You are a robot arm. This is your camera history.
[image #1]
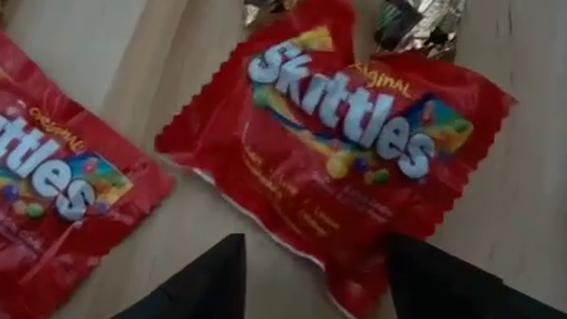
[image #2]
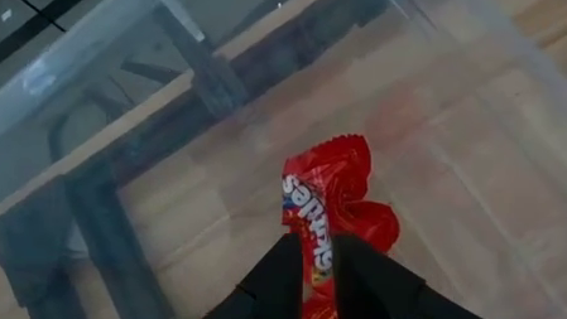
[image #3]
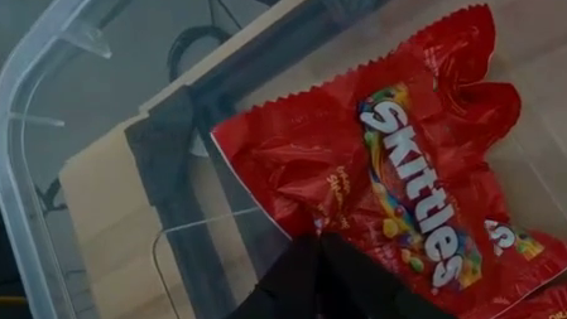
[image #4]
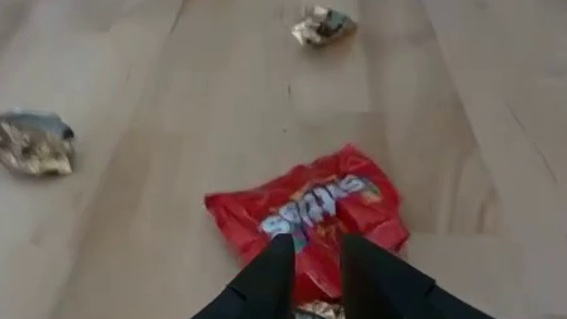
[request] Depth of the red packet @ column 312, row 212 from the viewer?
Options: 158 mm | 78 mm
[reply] 158 mm
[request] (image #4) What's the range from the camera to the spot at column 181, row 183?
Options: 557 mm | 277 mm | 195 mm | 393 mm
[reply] 195 mm
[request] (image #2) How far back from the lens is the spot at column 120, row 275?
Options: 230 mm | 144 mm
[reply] 230 mm
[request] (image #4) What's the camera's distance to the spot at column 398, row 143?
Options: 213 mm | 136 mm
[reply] 213 mm
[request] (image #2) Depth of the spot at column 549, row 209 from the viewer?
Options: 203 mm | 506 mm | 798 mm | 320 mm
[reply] 203 mm
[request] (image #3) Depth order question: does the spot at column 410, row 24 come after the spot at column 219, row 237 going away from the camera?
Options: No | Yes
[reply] No
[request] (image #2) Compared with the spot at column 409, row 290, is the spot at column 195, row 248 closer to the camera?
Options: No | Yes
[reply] No
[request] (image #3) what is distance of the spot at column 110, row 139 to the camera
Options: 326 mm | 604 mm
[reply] 326 mm
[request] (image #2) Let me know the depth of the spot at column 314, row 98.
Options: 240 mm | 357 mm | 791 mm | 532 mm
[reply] 240 mm
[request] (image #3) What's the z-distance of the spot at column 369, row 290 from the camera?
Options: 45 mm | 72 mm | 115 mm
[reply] 72 mm
